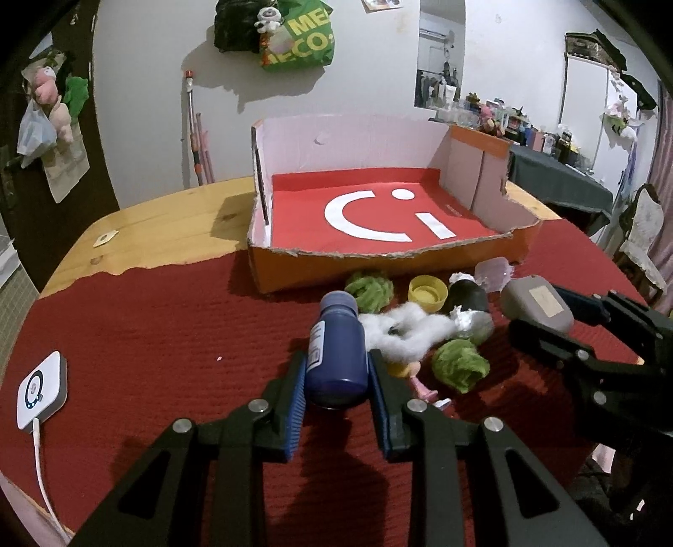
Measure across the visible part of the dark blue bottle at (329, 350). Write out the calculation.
Physical size ≈ 2.5 cm
Opposite edges: (308, 350), (366, 350)
Size in the image = 366 - 308 = 58 px
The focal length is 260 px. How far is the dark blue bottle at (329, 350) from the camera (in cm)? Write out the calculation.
Depth = focal length × physical size / size in the image = 260 × 2.5 / 58 = 11.2 cm
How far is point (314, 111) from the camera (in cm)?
104.9
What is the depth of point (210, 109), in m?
0.916
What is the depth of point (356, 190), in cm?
34.2
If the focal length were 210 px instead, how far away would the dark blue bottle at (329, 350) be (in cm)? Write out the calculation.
Depth = focal length × physical size / size in the image = 210 × 2.5 / 58 = 9.1 cm
